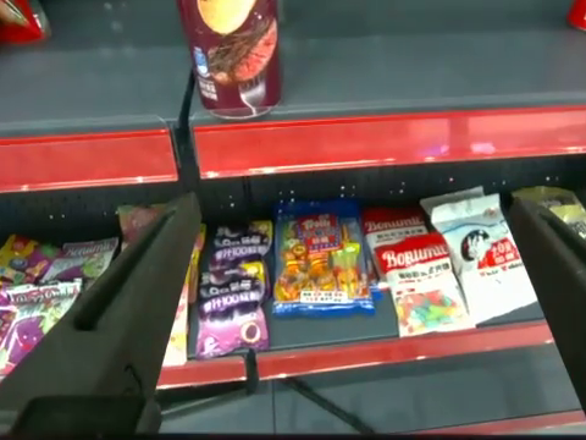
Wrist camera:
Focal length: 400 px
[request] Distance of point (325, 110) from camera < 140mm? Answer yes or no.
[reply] no
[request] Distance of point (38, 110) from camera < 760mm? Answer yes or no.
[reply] yes
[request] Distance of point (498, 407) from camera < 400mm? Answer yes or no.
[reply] no
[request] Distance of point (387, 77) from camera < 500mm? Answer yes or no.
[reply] yes
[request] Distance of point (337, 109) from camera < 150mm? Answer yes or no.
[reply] no
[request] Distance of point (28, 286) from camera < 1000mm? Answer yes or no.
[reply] yes
